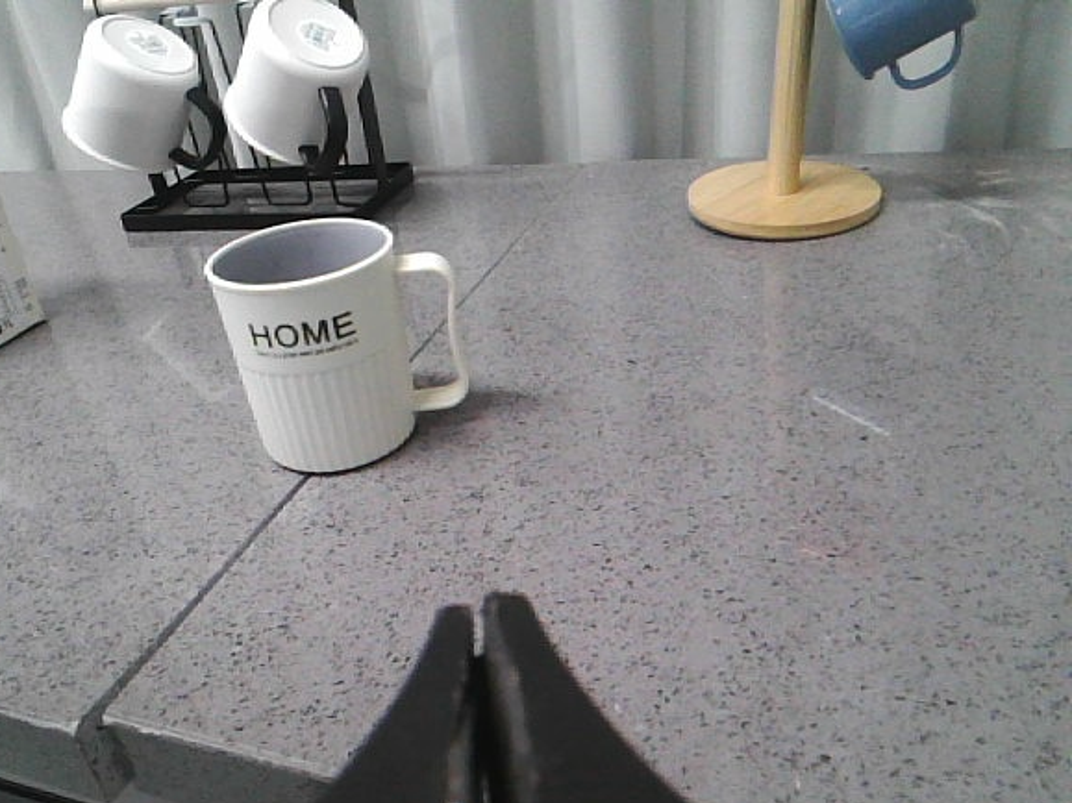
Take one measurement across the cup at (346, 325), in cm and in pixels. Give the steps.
True span ≈ 11.5 cm
Opposite edges: (311, 221), (389, 452)
Apparent span = √((389 - 311)² + (452 - 221)²) = 244 px
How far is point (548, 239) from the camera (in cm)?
64.8
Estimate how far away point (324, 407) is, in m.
0.403
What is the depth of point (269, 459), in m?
0.441
